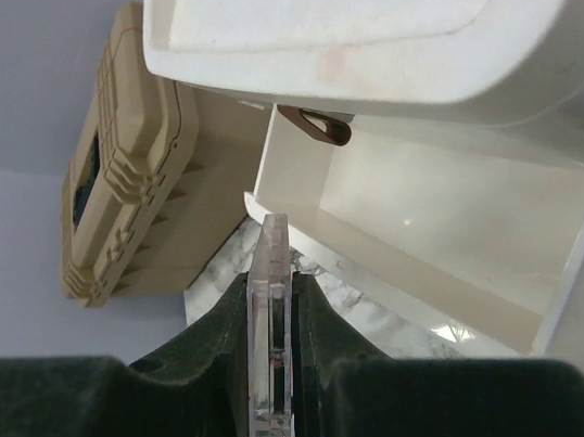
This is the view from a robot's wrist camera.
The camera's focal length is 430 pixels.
Can you tell how far the spot at column 161, row 3 is from the camera in millimeters?
276 mm
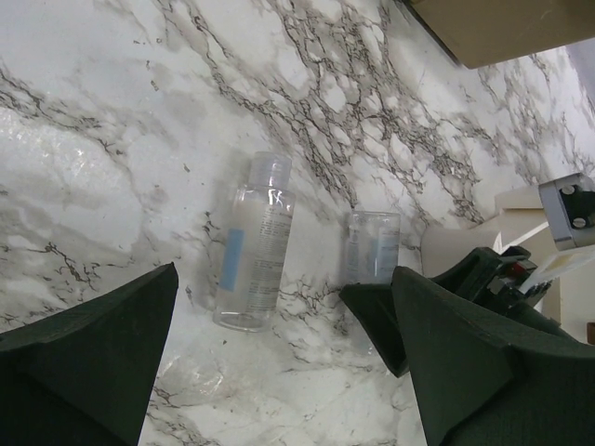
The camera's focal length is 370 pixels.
Can you tell how far the spot at column 125, row 331 is from the camera in millimeters?
105 mm
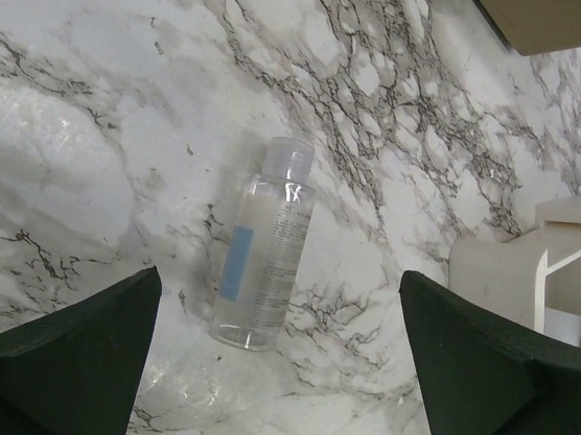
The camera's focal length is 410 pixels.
Can you tell how far the spot at column 330, row 63 is from the camera in millimeters?
273 mm
